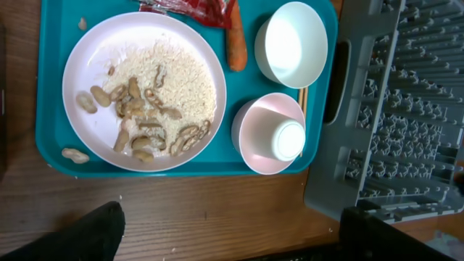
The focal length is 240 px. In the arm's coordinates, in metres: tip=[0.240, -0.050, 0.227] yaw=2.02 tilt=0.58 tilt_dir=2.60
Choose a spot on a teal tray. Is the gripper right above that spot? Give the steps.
Teal tray: pixel (218, 162)
Where the gripper would land: (143, 133)
Error right in the picture ≈ 0.107 m
Error up in the picture ≈ -0.054 m
Picture right, in the arm's axes = (cos(yaw), sin(yaw)) = (cos(2.02), sin(2.02)) = (-0.434, 0.901)
Picture up, in the arm's axes = (-sin(yaw), cos(yaw)) = (-0.901, -0.434)
Move = error right * picture right + error up * picture up = 0.107 * (-0.434, 0.901) + (-0.054) * (-0.901, -0.434) = (0.002, 0.120) m
Goal = tip + move = (0.240, -0.050) + (0.002, 0.120) = (0.242, 0.070) m
Distance to move = sqrt(0.002^2 + 0.120^2) = 0.120 m
Lined up (within 0.02 m)? 0.120 >= 0.02, so no
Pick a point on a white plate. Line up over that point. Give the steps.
White plate: pixel (133, 29)
Where the gripper would land: (143, 133)
Error right in the picture ≈ -0.008 m
Error up in the picture ≈ 0.121 m
Picture right, in the arm's axes = (cos(yaw), sin(yaw)) = (cos(2.02), sin(2.02)) = (-0.434, 0.901)
Picture up, in the arm's axes = (-sin(yaw), cos(yaw)) = (-0.901, -0.434)
Move = error right * picture right + error up * picture up = -0.008 * (-0.434, 0.901) + 0.121 * (-0.901, -0.434) = (-0.106, -0.060) m
Goal = tip + move = (0.240, -0.050) + (-0.106, -0.060) = (0.134, -0.110) m
Distance to move = sqrt((-0.106)^2 + (-0.060)^2) = 0.122 m
Lined up before the move (within 0.02 m)? 0.122 >= 0.02, so no
